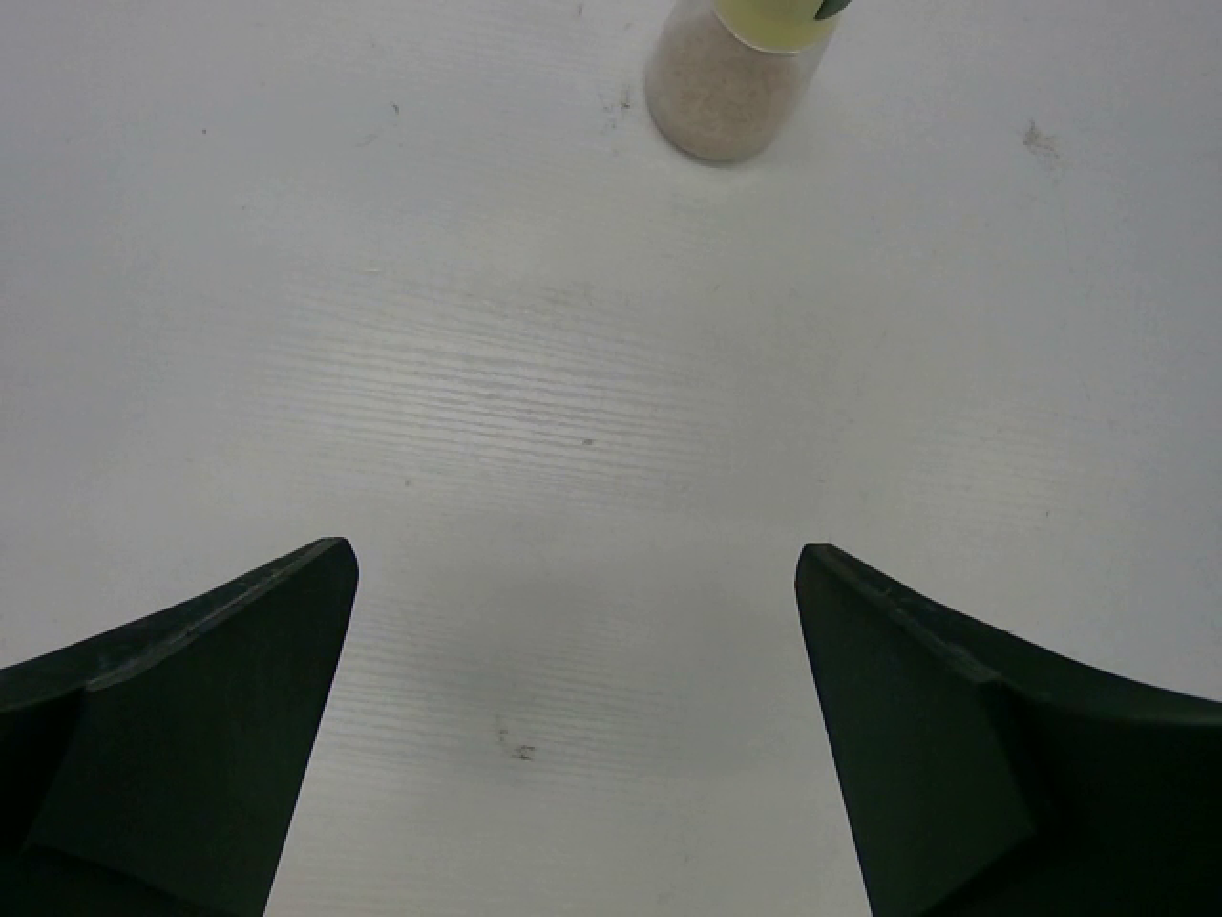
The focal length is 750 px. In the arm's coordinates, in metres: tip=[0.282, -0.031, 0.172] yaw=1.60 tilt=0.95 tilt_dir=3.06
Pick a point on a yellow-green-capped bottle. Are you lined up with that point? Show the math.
Yellow-green-capped bottle: pixel (737, 88)
Where the gripper would land if it went straight down: (531, 535)
Offset right in the image: about 0.070 m
Offset up in the image: about 0.164 m
Image right, in the arm's axes = (cos(yaw), sin(yaw)) = (cos(1.60), sin(1.60)) = (-0.029, 1.000)
Image up, in the arm's axes = (-sin(yaw), cos(yaw)) = (-1.000, -0.029)
Move = offset right * image right + offset up * image up = 0.070 * (-0.029, 1.000) + 0.164 * (-1.000, -0.029) = (-0.166, 0.065) m
New position = tip + move = (0.282, -0.031) + (-0.166, 0.065) = (0.116, 0.034) m
Length of the move = sqrt((-0.166)^2 + 0.065^2) = 0.178 m
Lined up (within 0.02 m)? 0.178 >= 0.02, so no
